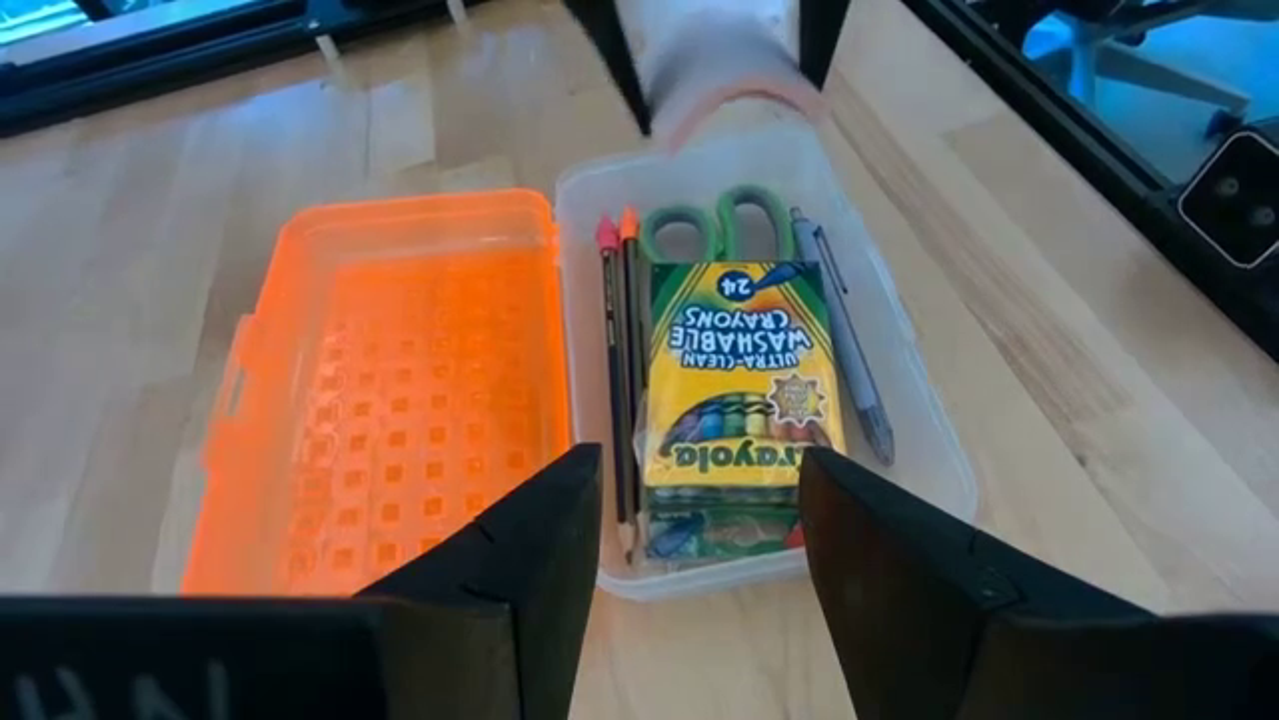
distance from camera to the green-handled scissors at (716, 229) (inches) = 12.9
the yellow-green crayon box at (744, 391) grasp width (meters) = 0.069
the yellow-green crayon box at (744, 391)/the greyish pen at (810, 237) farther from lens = greyish pen
